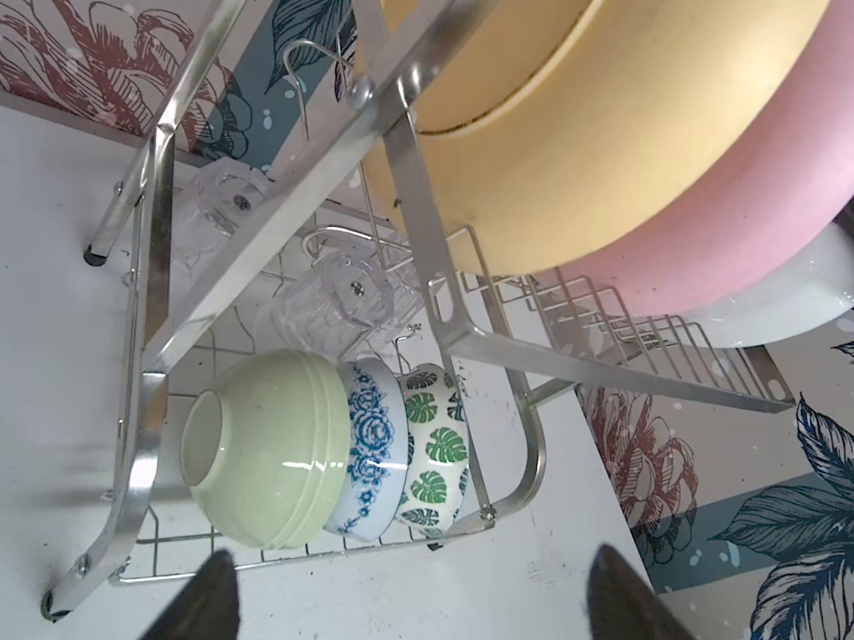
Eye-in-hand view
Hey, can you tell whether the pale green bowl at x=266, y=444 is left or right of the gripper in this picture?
Left.

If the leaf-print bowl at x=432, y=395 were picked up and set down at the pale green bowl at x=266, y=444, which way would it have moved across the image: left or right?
Left.

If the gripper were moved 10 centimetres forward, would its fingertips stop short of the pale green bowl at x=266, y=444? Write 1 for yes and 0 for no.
1

